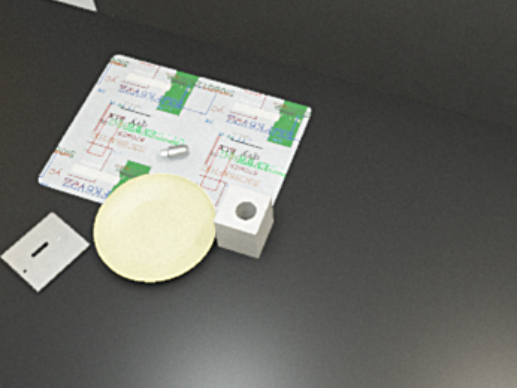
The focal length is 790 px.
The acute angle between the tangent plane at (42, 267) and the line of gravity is 90°.
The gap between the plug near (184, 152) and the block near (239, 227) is 119 millimeters.
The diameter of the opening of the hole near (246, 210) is 31 millimeters.
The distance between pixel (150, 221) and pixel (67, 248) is 123 millimeters.
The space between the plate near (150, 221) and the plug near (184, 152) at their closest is 34 millimeters.
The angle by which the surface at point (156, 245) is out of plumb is 90°.
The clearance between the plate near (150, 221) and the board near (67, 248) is 14 millimeters.
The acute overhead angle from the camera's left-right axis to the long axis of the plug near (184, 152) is 9°.
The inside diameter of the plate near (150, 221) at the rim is 173 millimeters.
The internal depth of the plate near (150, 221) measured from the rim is 21 millimeters.
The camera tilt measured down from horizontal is 60°.
